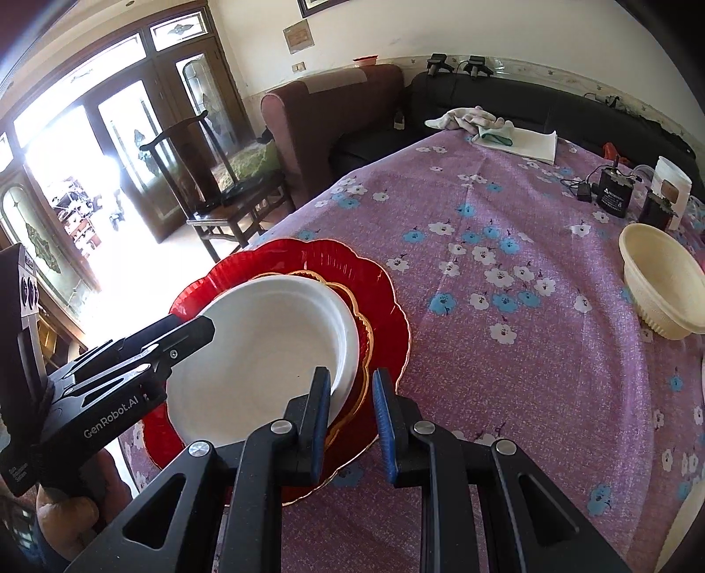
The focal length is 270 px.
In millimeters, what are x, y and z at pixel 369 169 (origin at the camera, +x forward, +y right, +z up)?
(379, 32, 207)

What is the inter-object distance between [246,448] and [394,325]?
109 millimetres

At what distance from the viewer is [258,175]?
1.273m

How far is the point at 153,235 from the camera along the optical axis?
2269mm

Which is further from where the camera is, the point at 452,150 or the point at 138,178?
the point at 138,178

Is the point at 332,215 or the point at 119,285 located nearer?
the point at 332,215

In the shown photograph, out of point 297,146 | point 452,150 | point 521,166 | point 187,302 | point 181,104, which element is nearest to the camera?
point 187,302

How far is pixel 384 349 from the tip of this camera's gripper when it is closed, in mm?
31

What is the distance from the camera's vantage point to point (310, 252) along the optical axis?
8.58 inches

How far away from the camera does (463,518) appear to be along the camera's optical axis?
0.134ft

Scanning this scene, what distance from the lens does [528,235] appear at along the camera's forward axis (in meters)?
0.234

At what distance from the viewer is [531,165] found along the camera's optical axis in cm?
34.6

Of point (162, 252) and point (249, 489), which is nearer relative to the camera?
point (249, 489)

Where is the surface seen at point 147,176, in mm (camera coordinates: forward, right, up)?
(1951, -2033, 1292)

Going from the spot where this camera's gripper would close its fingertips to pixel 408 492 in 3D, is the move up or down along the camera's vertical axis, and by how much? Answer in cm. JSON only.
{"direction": "down", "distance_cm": 7.1}

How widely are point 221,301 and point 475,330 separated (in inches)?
7.26

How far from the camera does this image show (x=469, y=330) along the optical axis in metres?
0.187

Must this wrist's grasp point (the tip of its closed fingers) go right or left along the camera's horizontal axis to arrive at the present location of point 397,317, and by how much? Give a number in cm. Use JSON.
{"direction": "right", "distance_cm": 2.7}

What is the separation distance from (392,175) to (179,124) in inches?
54.39

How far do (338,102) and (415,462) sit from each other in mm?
1506

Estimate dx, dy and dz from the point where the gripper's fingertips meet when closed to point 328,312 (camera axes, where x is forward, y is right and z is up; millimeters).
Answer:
(28, -13, 32)

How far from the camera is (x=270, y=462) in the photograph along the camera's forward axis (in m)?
0.061

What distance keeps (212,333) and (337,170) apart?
1.361 meters

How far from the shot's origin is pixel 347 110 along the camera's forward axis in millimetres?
1179

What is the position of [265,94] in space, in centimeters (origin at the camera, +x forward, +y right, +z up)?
(93.9, -38.9, 97.9)

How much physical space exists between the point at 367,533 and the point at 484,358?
138mm

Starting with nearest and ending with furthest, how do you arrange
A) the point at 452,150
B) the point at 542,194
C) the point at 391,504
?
the point at 391,504 → the point at 542,194 → the point at 452,150
